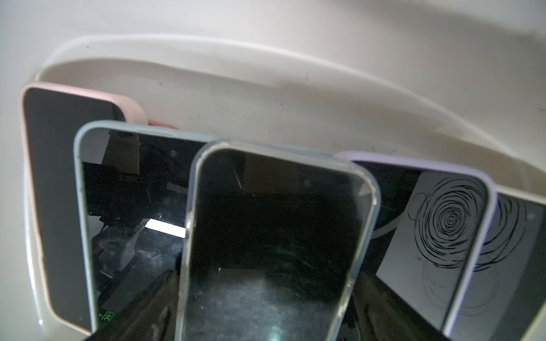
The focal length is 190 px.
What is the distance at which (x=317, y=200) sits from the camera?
75 millimetres

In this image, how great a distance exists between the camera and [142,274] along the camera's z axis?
96 millimetres

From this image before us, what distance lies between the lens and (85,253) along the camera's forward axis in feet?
0.315

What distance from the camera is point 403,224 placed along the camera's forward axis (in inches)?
3.41

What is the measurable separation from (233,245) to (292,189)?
3.3cm

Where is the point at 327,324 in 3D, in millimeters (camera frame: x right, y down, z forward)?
(27, 65, 86)

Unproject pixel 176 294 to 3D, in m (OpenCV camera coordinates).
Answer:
(-0.041, 0.052, 0.085)

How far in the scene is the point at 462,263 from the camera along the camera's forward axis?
0.088 metres

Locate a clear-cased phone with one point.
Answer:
(272, 221)

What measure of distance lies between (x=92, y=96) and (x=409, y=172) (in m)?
0.150

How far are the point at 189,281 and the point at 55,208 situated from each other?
0.098 m

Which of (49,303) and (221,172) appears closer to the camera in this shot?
(221,172)

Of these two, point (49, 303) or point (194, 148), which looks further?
point (49, 303)

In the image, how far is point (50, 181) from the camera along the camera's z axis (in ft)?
0.355

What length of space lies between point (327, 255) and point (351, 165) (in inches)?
1.40

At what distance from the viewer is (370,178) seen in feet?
0.238

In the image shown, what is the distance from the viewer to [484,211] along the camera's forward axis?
83 millimetres

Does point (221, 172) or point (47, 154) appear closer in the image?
point (221, 172)
